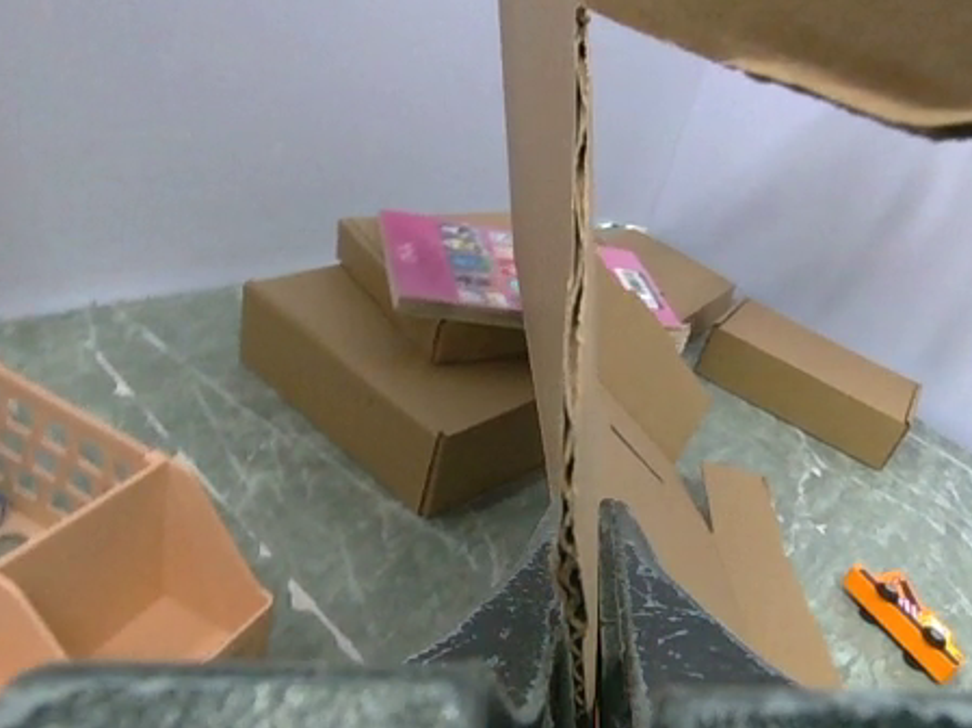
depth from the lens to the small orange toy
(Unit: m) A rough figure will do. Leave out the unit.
0.55

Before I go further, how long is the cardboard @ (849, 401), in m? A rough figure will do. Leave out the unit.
0.18

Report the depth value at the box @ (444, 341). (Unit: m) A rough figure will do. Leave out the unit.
0.53

